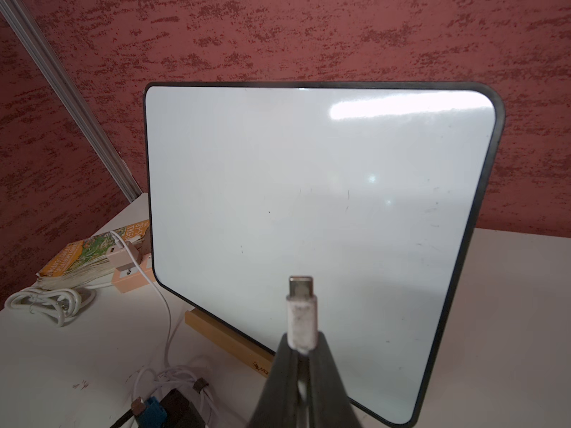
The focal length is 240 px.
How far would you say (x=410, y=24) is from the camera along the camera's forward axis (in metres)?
0.324

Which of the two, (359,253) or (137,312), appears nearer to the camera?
(359,253)

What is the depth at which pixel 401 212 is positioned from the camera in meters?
0.196

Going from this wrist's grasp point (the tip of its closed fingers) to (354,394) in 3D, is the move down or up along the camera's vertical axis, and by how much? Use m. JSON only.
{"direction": "down", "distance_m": 0.130}

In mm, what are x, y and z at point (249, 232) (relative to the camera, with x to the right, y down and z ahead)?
(-42, 21, 293)

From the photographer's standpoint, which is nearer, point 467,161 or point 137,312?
point 467,161

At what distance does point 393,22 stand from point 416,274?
0.333 meters

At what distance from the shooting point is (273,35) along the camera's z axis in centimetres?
39.5

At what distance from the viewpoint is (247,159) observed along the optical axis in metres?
0.273

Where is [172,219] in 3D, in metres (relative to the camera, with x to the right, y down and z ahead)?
(-0.168, 0.007, 0.371)

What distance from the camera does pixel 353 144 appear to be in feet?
0.680

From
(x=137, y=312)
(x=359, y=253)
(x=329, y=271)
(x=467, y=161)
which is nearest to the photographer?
(x=467, y=161)

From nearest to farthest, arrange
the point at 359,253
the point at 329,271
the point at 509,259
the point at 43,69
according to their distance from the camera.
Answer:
1. the point at 359,253
2. the point at 329,271
3. the point at 509,259
4. the point at 43,69

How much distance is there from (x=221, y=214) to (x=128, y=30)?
440mm

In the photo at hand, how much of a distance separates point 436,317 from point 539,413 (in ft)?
0.699

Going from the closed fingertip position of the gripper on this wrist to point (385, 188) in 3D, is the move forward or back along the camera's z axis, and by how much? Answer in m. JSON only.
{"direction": "forward", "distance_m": 0.104}

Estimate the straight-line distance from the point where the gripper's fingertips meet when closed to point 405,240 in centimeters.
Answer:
14.4

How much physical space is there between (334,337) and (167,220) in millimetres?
284

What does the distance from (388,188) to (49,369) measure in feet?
1.880

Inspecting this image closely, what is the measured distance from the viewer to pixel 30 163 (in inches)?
23.56

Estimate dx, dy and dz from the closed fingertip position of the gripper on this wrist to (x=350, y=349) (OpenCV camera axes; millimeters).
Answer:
(62, 82, 152)

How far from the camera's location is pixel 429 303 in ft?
0.648

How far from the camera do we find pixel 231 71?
46.0cm

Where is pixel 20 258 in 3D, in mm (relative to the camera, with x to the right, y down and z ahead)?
(-615, 97, 599)

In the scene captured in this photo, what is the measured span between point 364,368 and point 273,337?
0.115 m

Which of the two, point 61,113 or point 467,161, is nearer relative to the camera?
point 467,161

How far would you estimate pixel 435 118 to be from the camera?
6.72 inches
